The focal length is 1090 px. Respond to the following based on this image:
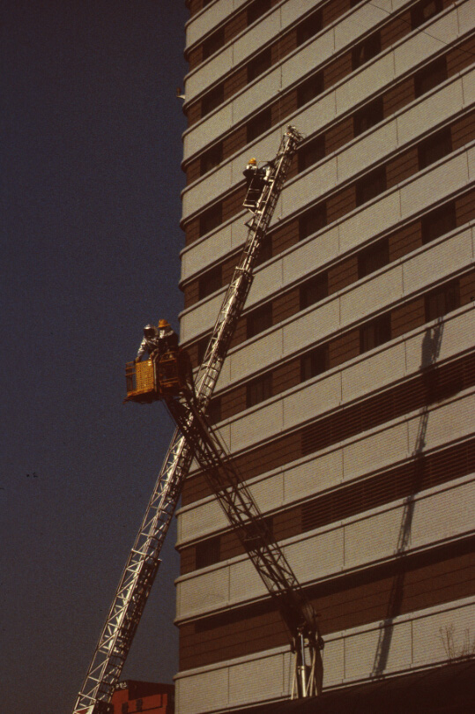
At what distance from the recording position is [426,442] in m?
48.7

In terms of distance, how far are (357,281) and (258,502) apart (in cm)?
1227

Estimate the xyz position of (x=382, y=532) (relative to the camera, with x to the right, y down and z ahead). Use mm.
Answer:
(6500, 7907, 49062)

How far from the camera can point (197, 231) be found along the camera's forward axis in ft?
219

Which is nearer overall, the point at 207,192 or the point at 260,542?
the point at 260,542

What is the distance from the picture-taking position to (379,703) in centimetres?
3447

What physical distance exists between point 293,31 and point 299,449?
25.9 m

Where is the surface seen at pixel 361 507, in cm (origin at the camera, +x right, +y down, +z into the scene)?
(578, 699, 5078)

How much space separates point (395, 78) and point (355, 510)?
22612mm

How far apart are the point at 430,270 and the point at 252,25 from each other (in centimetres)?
2472

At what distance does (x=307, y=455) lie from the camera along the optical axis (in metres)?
54.1

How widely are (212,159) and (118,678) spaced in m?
31.4

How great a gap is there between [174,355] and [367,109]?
68.9ft

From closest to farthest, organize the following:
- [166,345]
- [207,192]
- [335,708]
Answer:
[335,708] → [166,345] → [207,192]

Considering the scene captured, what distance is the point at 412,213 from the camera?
2089 inches

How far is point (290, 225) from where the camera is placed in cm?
6034

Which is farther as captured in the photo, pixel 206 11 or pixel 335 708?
pixel 206 11

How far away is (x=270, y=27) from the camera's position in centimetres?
6625

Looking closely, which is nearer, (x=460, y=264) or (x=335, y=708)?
(x=335, y=708)

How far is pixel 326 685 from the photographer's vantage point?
48.8 metres

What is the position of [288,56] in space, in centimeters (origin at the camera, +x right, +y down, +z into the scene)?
(300, -1764, 6412)

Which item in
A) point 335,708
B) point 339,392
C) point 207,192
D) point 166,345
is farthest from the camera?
point 207,192

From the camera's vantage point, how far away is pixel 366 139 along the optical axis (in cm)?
5731
